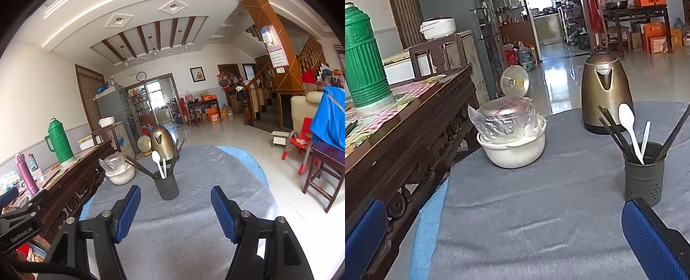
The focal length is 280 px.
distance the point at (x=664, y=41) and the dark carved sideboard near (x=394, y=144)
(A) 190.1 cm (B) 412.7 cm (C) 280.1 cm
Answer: B
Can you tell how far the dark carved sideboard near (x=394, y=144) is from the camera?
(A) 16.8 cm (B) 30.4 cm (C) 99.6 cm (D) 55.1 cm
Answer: D
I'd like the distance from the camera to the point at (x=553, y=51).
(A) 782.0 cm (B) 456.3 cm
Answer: B
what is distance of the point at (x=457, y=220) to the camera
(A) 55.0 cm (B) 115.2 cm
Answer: A
